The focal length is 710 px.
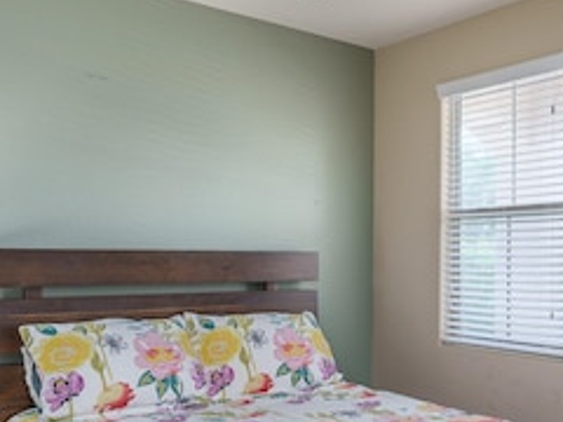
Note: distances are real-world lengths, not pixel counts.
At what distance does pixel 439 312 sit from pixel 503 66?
1327 mm

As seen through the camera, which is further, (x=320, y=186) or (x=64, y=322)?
(x=320, y=186)

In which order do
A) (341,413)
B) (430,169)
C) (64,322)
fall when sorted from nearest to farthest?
(341,413), (64,322), (430,169)

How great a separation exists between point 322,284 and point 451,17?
1.62 m

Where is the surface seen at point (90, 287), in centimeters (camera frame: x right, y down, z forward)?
(-82, 36, 347)

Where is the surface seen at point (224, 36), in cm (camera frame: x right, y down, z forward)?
(-25, -87, 390)

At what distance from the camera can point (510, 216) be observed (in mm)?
3431

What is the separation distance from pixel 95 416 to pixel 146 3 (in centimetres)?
193

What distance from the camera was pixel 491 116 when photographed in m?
3.59

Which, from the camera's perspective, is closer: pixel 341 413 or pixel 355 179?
pixel 341 413

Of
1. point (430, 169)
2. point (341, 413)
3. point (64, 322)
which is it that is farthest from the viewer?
point (430, 169)

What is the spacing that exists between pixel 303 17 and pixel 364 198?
3.52ft

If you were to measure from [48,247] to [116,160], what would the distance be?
0.50 metres

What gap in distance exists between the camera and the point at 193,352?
3239 millimetres

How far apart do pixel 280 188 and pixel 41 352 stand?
59.7 inches

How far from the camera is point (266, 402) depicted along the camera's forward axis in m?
3.11

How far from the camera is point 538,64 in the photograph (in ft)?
10.7

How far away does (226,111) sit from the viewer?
153 inches

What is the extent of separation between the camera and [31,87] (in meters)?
3.45

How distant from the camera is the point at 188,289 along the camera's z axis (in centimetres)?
370

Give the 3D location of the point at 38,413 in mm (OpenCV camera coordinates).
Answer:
(-919, 813, 3034)

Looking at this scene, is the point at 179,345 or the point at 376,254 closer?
the point at 179,345

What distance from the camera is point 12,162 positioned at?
3.40 m
